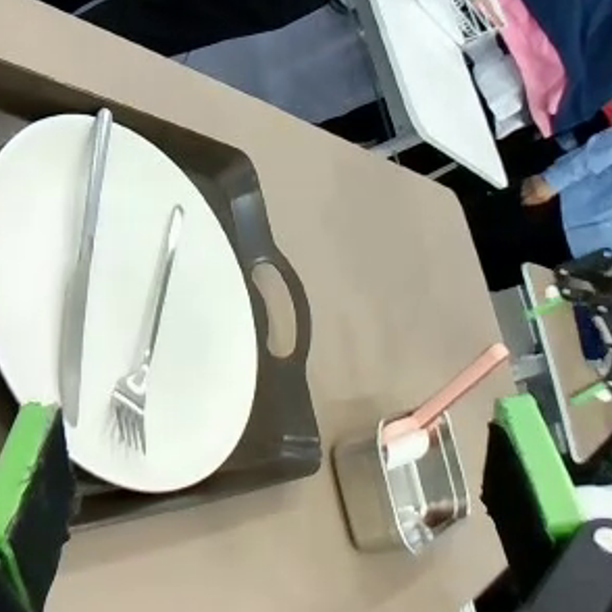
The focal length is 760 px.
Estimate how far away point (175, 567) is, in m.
0.46
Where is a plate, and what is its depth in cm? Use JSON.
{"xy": [26, 267], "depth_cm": 42.9}
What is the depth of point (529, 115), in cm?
207.5
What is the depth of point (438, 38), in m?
1.70
